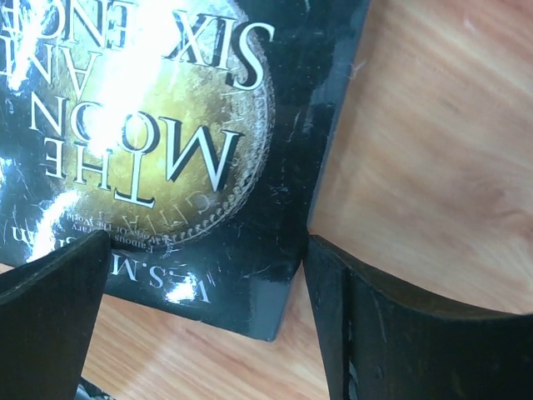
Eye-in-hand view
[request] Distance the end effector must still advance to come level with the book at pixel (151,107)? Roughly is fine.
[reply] 1 inch
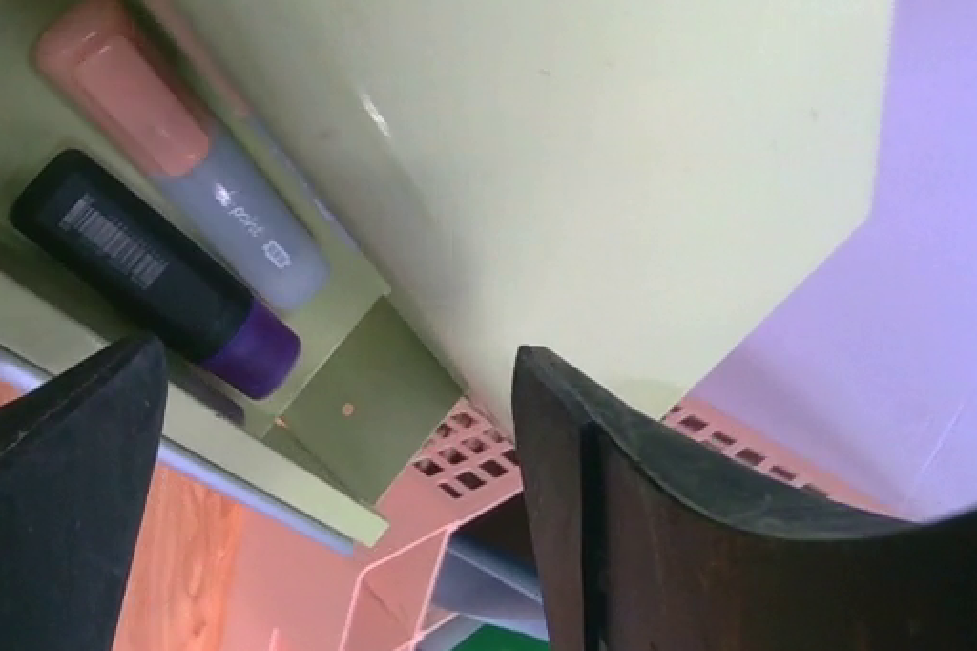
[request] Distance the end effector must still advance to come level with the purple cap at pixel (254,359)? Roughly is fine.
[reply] 2 inches
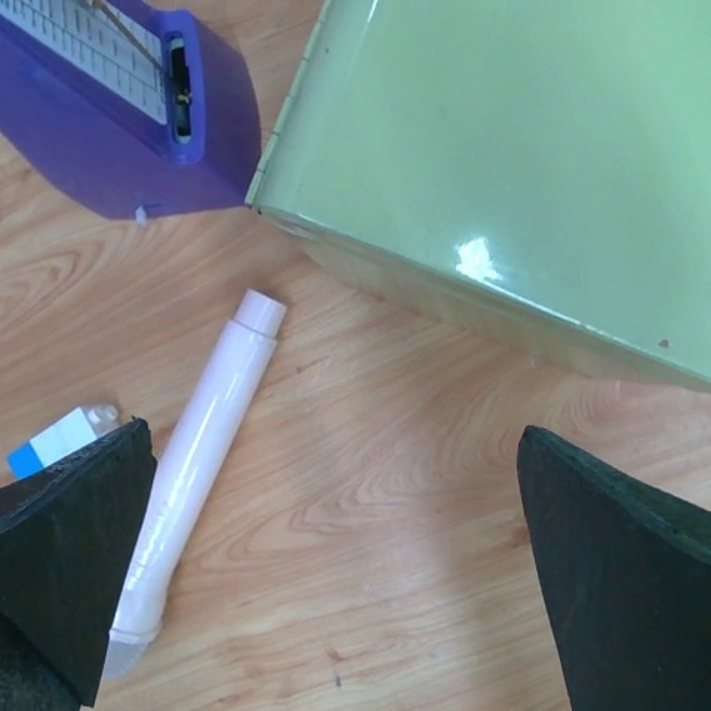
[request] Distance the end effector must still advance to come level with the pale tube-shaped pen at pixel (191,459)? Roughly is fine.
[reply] 4 inches
